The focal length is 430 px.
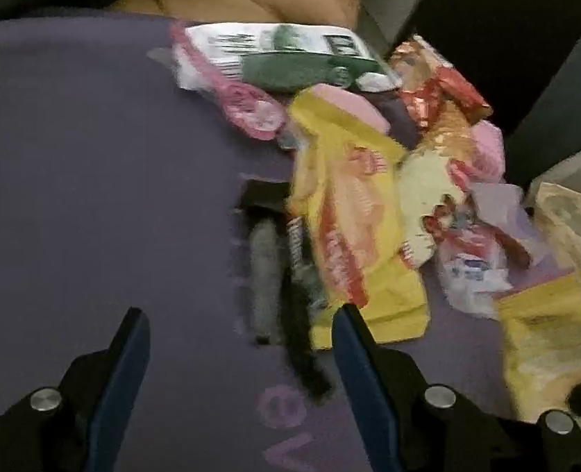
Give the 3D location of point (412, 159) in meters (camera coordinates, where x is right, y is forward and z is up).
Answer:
(0.078, 0.260, 0.047)

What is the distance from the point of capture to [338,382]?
0.574ft

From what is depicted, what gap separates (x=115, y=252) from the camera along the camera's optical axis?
17.4cm

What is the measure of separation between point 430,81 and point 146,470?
1.007 ft

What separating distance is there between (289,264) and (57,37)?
0.798 ft

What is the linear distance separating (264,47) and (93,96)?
0.13 meters

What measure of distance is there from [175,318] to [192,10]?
0.42 m

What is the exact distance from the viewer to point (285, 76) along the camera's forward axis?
11.40 inches

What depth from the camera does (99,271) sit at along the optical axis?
0.17 metres

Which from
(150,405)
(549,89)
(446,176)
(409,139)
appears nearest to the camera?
(150,405)

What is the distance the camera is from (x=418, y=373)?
3.51 inches

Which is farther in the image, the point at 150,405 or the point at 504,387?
the point at 504,387

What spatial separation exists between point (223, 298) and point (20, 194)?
0.11 metres

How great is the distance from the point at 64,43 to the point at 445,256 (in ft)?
0.98

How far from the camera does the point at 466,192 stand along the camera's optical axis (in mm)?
253

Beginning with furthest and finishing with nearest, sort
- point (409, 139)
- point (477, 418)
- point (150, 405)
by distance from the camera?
1. point (409, 139)
2. point (150, 405)
3. point (477, 418)

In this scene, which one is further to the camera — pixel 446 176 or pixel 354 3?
pixel 354 3

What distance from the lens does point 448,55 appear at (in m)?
0.66

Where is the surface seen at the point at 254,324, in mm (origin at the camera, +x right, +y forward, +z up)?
(-15, 179, -38)

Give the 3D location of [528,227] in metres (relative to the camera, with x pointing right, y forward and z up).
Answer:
(0.210, 0.332, 0.005)

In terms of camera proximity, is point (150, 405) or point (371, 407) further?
point (150, 405)

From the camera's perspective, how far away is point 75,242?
0.17 m

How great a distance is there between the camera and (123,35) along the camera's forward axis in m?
0.29
